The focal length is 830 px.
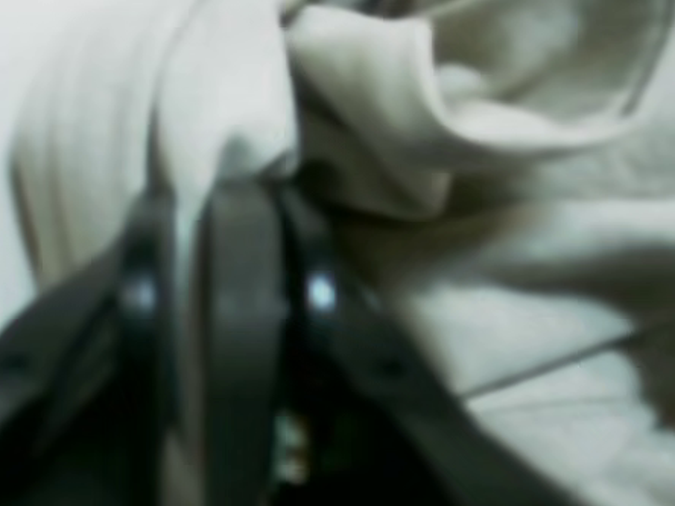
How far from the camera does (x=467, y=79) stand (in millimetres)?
151

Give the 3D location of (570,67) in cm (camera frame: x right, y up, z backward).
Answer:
(3.9, 3.2, -15.2)

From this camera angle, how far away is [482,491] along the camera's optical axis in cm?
7.1

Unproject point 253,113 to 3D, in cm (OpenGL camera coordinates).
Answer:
(-1.3, 2.1, -12.4)

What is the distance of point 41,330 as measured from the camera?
0.09 metres

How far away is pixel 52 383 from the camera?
7.8 cm

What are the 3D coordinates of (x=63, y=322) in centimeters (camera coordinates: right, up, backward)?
(-3.0, -0.8, -8.8)

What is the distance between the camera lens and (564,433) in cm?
16.7

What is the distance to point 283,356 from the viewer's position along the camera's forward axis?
0.10 m

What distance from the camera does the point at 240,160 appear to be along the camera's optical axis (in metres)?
0.12

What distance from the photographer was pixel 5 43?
0.470 feet

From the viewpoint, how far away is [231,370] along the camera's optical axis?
94 millimetres
